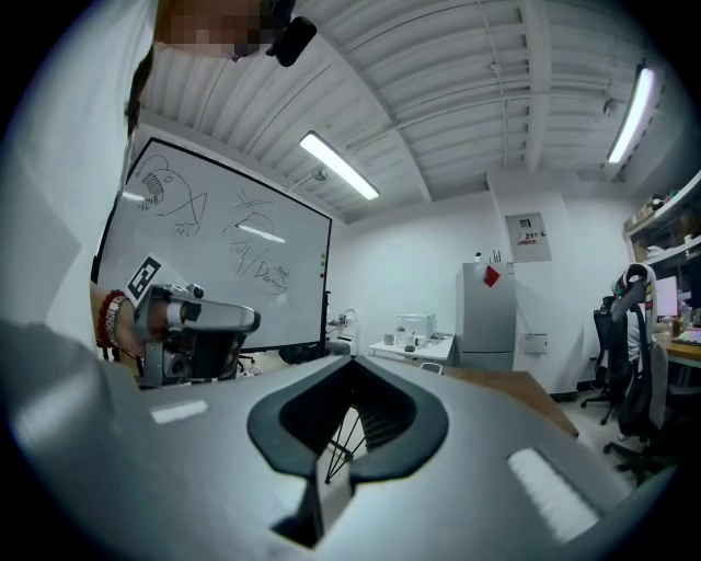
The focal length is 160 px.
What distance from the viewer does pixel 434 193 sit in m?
2.365

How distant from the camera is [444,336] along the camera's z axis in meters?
1.614

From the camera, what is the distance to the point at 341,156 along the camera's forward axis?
148.3 cm

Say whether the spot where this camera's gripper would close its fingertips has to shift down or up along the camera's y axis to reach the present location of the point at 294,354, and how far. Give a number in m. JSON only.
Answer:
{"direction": "down", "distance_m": 0.882}

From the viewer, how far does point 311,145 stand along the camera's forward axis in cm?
131.4

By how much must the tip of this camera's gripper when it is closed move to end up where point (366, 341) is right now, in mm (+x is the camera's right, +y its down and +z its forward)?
(209, 1019, 2494)

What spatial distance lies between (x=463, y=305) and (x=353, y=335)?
1.881 meters

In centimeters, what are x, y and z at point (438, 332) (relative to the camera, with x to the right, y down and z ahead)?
(107.9, 72.0, 191.2)

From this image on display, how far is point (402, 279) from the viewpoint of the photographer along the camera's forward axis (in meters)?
2.445

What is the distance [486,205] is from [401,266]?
1.552 m

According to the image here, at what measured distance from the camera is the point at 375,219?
299.6 centimetres

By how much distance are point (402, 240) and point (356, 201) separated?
1159 millimetres

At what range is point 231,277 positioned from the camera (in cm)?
66.8

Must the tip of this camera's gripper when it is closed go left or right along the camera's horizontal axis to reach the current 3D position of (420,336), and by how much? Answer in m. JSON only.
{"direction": "right", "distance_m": 0.557}

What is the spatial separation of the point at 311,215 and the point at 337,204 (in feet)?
7.295

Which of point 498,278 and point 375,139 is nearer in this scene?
point 498,278

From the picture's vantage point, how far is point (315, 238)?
1.087 metres

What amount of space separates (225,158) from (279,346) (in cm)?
243.1

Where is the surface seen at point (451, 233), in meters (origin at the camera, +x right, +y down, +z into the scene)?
(1.382, -0.598, 2.100)

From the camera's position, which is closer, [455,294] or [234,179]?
[234,179]

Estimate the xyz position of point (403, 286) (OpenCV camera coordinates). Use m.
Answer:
(0.743, 0.155, 2.411)

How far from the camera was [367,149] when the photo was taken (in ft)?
5.750

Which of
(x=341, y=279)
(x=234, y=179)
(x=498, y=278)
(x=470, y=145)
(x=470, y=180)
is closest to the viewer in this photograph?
(x=234, y=179)

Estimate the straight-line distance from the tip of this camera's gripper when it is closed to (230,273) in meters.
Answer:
0.801

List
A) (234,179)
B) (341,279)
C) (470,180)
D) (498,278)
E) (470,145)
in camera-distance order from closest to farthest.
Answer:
(234,179), (498,278), (470,145), (470,180), (341,279)

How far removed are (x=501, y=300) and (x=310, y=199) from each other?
3.019 meters
